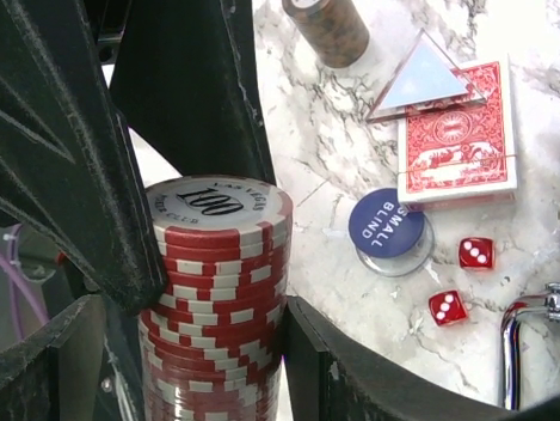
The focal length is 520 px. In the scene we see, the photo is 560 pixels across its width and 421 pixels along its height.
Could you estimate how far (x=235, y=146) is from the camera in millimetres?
142

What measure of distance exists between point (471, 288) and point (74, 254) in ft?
0.867

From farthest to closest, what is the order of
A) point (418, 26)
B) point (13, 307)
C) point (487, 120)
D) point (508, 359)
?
point (13, 307)
point (418, 26)
point (487, 120)
point (508, 359)

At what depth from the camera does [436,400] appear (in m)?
0.075

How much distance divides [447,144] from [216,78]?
8.73 inches

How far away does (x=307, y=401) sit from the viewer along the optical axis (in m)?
0.106

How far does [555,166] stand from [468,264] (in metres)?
0.076

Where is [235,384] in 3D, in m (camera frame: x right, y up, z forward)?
(-0.011, -0.041, 0.121)

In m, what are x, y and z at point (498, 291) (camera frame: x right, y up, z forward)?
(0.126, -0.048, 0.317)

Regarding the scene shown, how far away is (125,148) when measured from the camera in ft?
0.353

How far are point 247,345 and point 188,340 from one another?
14 millimetres

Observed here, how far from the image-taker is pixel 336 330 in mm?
114

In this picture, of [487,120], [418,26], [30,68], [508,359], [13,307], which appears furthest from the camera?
[13,307]

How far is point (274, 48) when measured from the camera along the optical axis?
1.452ft

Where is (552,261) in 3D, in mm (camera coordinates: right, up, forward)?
(151, -29, 309)

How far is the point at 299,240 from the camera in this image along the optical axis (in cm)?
38.5

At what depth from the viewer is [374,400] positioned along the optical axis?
0.242ft

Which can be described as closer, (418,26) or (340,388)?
(340,388)

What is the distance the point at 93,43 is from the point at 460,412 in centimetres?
9.3

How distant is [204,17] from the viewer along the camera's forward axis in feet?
0.446

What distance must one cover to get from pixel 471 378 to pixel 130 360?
26.6 cm

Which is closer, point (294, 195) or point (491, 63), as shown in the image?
point (491, 63)

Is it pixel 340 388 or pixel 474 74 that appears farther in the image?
pixel 474 74
